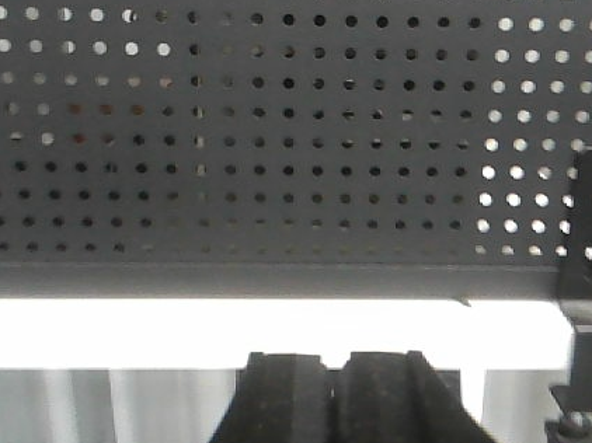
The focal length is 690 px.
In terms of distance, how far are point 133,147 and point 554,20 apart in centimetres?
23.2

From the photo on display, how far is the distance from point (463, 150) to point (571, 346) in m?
0.125

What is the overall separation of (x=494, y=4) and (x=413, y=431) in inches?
12.06

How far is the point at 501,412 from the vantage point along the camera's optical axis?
1224mm

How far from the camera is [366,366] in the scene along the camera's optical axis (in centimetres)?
10.6

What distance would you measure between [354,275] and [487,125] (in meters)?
0.114

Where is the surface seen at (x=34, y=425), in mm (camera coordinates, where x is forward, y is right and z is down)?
(1316, -479, 375)

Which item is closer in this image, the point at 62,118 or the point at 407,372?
the point at 407,372

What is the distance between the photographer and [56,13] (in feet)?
1.181

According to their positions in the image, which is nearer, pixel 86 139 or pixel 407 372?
pixel 407 372

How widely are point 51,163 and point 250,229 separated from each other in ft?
0.373

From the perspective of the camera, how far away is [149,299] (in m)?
0.414

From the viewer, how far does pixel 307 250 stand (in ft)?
1.318

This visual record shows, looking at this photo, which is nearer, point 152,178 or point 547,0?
point 547,0

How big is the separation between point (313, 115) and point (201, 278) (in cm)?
11.6

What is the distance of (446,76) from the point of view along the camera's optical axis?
36.4cm

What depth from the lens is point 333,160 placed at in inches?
15.04

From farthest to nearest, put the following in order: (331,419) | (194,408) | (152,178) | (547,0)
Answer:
1. (194,408)
2. (152,178)
3. (547,0)
4. (331,419)

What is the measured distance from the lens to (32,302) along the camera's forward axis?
1.355ft

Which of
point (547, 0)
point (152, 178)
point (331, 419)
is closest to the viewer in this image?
point (331, 419)

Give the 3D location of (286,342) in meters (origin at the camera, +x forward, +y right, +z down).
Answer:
(0.385, -0.005, 0.067)

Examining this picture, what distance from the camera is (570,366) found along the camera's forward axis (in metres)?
0.385

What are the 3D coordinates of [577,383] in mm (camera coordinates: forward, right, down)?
(387, 159, 92)
